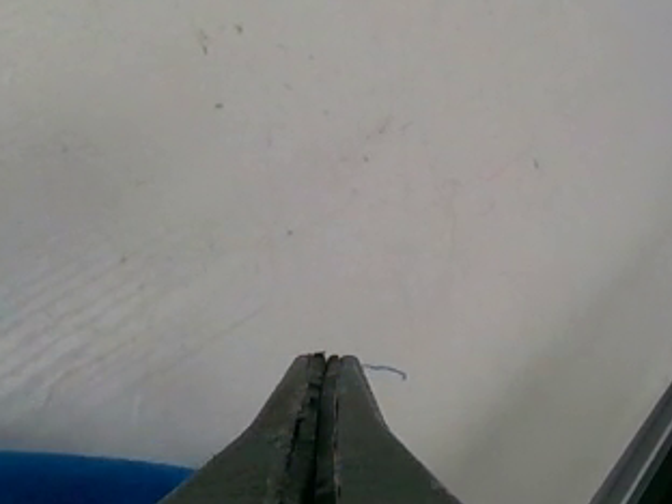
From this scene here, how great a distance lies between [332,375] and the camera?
13.0 cm

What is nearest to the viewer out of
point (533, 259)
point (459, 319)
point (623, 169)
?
point (459, 319)

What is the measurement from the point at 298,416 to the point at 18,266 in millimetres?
134

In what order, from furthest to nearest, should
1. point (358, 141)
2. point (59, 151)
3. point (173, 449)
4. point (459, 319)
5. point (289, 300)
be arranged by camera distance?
point (459, 319) > point (358, 141) > point (289, 300) > point (173, 449) > point (59, 151)

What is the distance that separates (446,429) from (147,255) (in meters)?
0.150

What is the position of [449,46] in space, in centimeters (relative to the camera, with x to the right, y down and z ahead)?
(4.7, -8.6, 34.6)

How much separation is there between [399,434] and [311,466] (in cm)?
22.7

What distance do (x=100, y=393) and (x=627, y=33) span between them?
35.7 centimetres

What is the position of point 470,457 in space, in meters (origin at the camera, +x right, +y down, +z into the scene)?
(0.056, 0.084, 0.346)

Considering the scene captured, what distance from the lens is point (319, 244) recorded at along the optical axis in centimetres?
29.2

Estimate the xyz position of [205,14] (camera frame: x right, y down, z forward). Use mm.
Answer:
(-41, -74, 262)

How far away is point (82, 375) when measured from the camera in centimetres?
23.1

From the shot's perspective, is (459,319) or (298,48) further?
(459,319)

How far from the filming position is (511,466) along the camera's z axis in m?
0.365

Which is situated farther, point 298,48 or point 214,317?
point 298,48

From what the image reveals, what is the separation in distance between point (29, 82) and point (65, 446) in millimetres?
97

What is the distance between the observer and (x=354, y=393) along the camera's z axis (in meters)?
0.121

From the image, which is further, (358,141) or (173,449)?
(358,141)

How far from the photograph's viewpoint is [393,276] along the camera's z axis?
1.040 ft

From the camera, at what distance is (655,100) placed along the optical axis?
0.478 m

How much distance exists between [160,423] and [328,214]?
3.66 inches

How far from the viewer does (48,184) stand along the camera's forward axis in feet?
0.742

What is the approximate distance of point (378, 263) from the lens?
1.022 feet
